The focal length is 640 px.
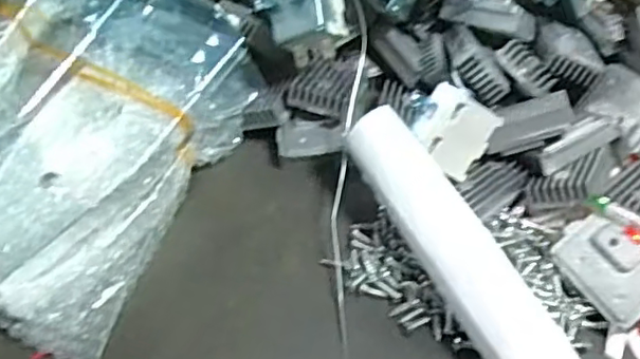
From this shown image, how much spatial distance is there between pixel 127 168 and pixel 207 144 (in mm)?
48

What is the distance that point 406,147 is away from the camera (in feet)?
0.915

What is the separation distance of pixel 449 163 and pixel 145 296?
146 mm

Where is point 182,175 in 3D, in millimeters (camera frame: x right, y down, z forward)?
(-65, -2, 316)

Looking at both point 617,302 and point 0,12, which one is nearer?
point 617,302

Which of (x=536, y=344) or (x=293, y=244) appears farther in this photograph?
(x=293, y=244)

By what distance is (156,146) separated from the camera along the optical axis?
0.957 ft

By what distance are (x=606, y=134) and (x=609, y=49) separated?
61mm

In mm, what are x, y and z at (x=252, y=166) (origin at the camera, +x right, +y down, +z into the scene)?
(-34, -7, 336)

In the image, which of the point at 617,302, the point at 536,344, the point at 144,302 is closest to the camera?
the point at 536,344

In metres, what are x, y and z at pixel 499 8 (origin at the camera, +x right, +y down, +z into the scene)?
(0.093, -0.088, 0.320)

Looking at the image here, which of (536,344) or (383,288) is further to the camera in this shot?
(383,288)

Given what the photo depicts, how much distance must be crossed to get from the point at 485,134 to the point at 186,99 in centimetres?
13.8

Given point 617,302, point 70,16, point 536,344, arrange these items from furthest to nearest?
point 70,16 > point 617,302 > point 536,344

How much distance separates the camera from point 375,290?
286 mm

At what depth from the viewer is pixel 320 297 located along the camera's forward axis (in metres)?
0.288

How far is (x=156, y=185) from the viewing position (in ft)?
0.989

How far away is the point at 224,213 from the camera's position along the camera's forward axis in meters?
0.317

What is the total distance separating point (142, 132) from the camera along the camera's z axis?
29.2cm

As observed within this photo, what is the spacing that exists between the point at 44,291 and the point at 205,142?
0.320ft

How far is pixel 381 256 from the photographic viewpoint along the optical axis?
0.962ft

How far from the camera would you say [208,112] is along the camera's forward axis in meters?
0.309

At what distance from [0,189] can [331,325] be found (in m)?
0.154
